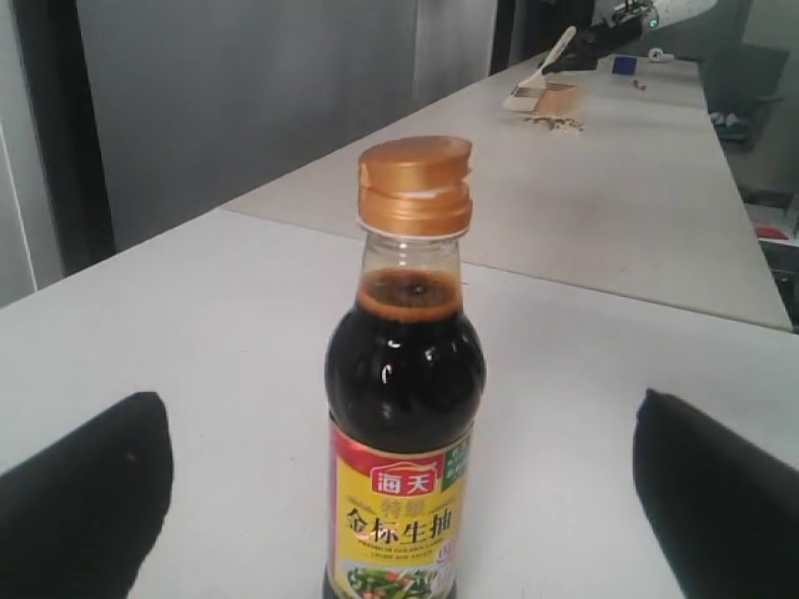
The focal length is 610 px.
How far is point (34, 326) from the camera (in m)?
0.55
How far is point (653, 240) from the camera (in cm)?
77.9
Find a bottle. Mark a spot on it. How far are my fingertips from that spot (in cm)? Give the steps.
Where the fingertips would meet: pixel (405, 435), depth ≈ 12.0 cm
Bottle: pixel (403, 365), depth ≈ 22.1 cm
Forward = object depth - fingertip depth = 22.1 - 12.0 = 10.1 cm
Right of the fingertips ≈ 0.1 cm
Down from the fingertips ≈ 0.2 cm
Distance = √(forward² + right² + down²) = √(10.1² + 0.1² + 0.2²) = 10.1 cm
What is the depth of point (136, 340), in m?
0.53
